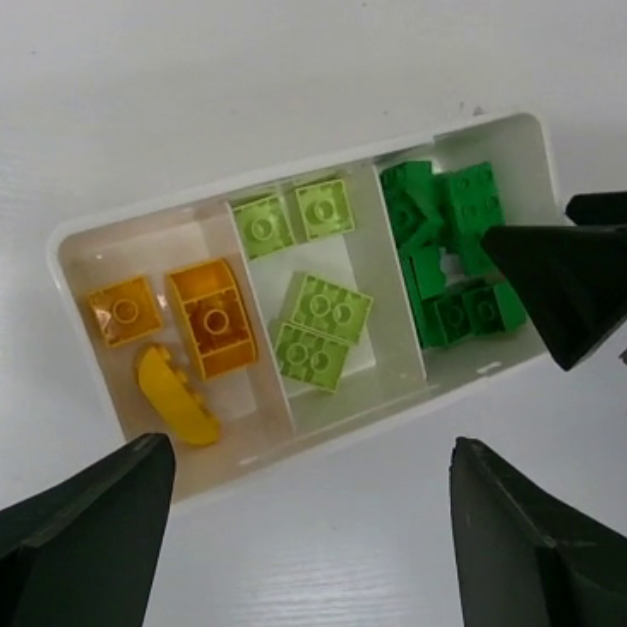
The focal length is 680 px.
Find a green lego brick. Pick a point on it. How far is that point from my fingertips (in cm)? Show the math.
Where the fingertips would meet: at (299, 451), depth ≈ 14.9 cm
Green lego brick: at (321, 203), depth ≈ 40.4 cm
Ahead = object depth - fingertip depth = 40.4 - 14.9 = 25.5 cm
Right of the fingertips ≈ 0.2 cm
Down from the fingertips ≈ -12.1 cm
Straight-line distance = sqrt(ahead^2 + right^2 + down^2) = sqrt(25.5^2 + 0.2^2 + (-12.1)^2) = 28.2 cm
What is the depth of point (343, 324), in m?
0.42
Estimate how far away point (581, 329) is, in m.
0.30
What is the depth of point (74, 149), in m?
0.37
